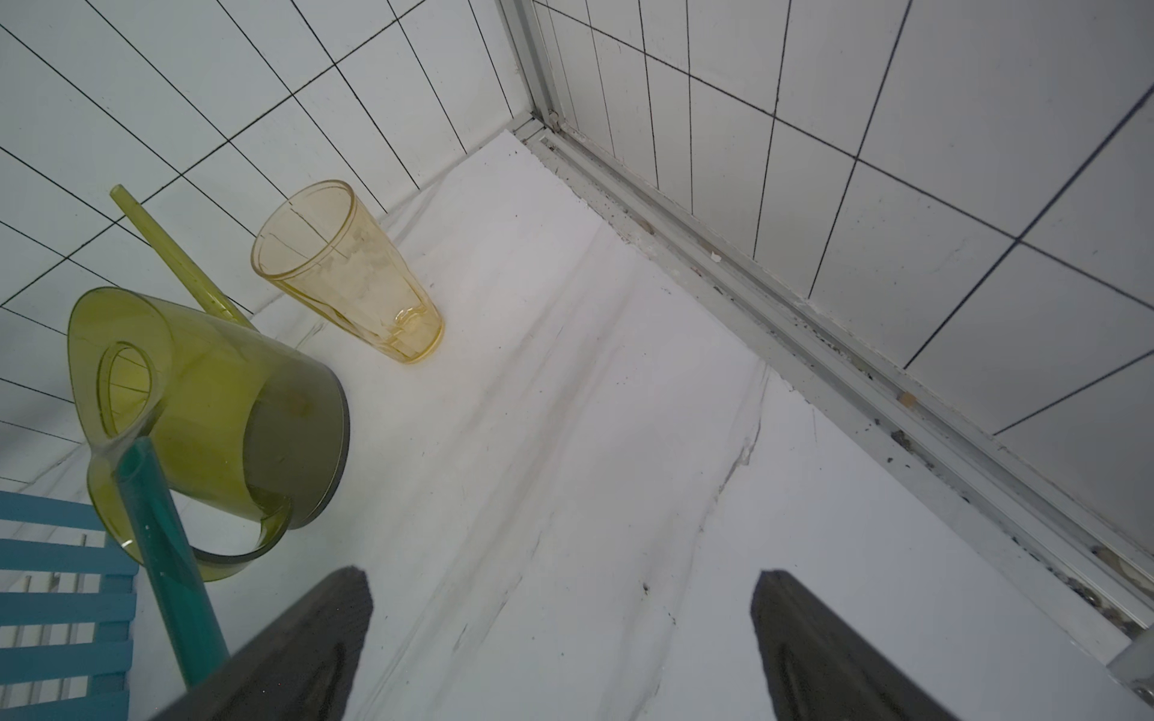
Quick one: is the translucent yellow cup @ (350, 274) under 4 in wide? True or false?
true
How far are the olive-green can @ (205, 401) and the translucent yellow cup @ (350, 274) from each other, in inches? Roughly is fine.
approx 5 in
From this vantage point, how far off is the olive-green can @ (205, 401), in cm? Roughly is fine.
Its depth is about 27 cm.
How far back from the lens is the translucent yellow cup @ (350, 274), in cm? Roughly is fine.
About 28 cm from the camera.
